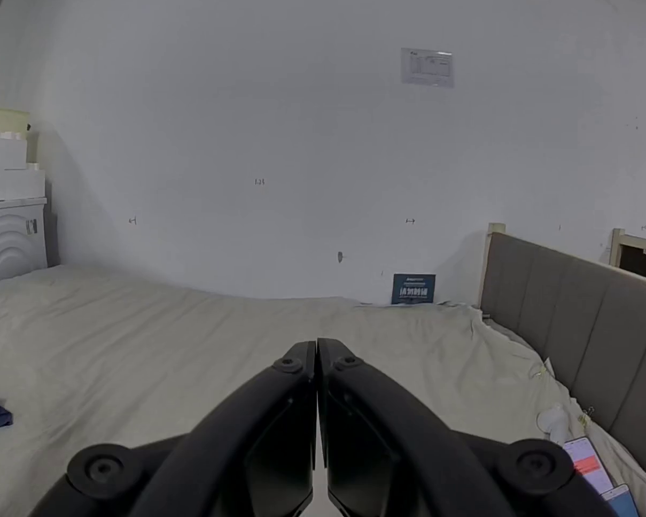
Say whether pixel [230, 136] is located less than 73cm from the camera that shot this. No
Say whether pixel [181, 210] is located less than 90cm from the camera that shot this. No
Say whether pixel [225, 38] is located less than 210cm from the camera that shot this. Yes
